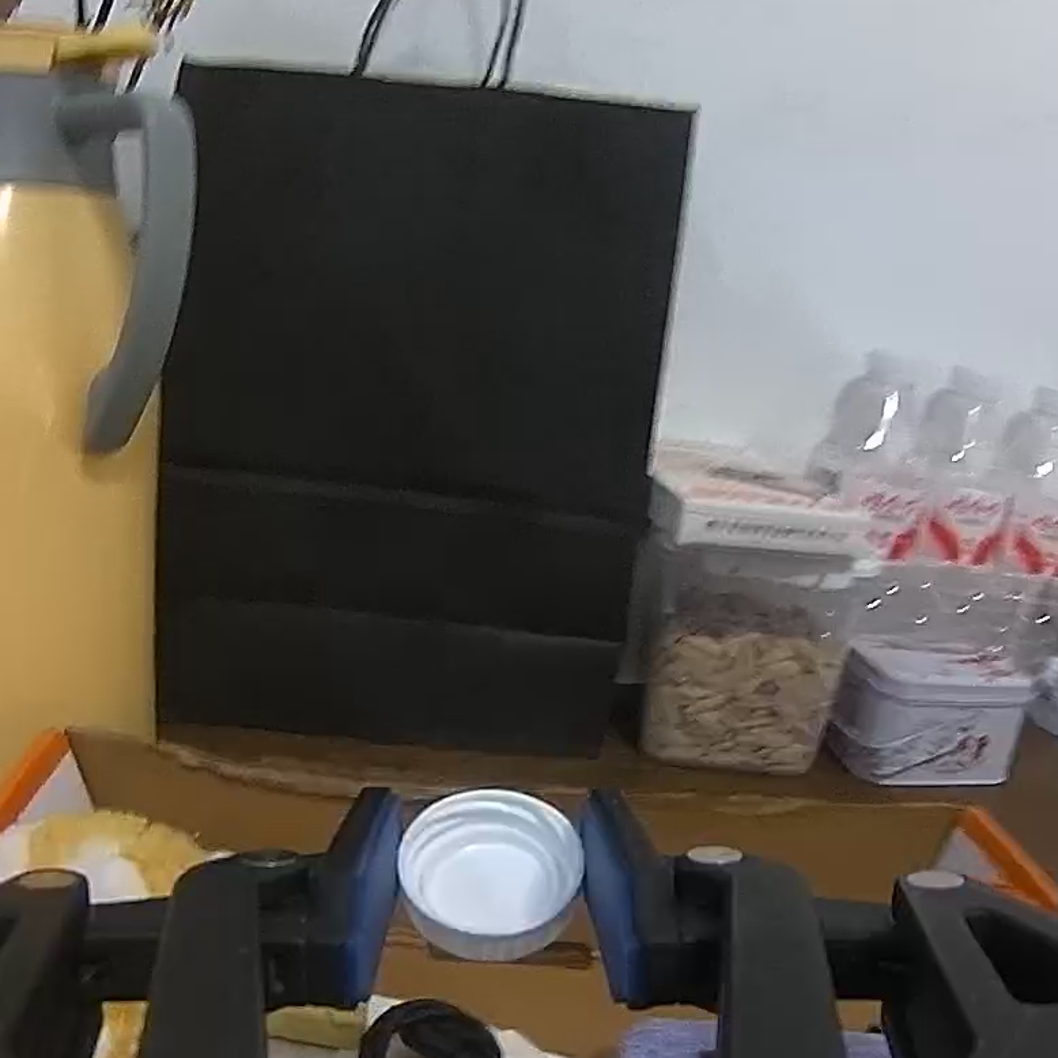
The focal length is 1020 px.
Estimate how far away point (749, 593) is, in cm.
49.3
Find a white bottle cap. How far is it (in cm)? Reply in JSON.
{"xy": [491, 875], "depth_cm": 12.7}
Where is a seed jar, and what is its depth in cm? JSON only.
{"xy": [740, 664], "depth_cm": 50.3}
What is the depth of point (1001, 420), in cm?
60.5
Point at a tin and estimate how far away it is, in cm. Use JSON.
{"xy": [930, 718], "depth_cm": 51.0}
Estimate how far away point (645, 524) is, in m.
0.489
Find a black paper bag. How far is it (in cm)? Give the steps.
Pixel: (414, 419)
Edges: (392, 745), (438, 83)
Apparent size = √((438 − 392)² + (745 − 83)²) = 664 px
True size ≈ 32.8 cm
Distance from the camera = focal length × true size / apparent size = 1020 × 32.8 / 664 = 50.4 cm
